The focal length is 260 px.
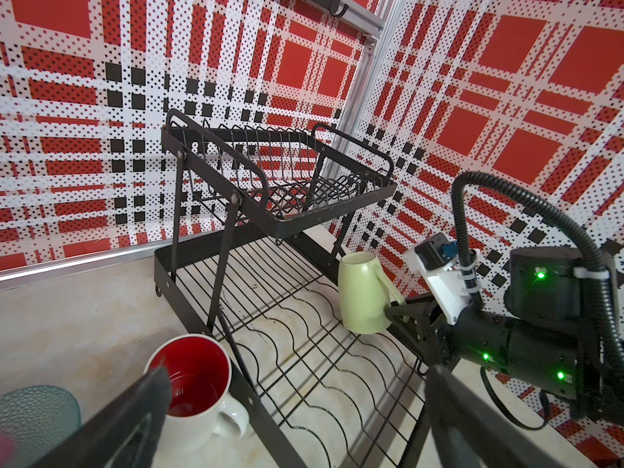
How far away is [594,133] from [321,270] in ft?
1.579

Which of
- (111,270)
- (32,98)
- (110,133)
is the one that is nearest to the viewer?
(32,98)

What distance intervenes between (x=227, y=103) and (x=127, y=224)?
0.944 ft

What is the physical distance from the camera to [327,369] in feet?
1.333

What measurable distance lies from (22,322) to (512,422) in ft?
2.305

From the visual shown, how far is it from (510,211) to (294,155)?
0.463m

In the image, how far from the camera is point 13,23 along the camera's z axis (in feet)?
0.867

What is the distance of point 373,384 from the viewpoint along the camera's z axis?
16.27 inches

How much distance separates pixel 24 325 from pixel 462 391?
473 mm

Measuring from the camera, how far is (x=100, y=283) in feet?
1.280

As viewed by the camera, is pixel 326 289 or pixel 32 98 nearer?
pixel 32 98

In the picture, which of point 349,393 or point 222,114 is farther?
point 222,114

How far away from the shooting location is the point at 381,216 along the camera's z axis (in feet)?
2.319

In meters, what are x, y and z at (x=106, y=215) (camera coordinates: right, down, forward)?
(-0.368, -0.031, 0.447)

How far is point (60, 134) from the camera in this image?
1.126ft

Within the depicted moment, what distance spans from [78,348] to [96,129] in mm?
286

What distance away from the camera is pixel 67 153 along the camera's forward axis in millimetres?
360

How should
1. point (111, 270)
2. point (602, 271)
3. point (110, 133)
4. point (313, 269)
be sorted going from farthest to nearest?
point (313, 269)
point (111, 270)
point (110, 133)
point (602, 271)

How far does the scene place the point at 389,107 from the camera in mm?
641

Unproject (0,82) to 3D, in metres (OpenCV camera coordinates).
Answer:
(-0.362, -0.164, 0.281)

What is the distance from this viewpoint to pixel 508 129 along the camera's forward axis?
19.63 inches

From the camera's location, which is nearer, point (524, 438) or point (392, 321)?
point (524, 438)

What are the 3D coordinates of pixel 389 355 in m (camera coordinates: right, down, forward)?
(0.131, 0.196, 0.467)
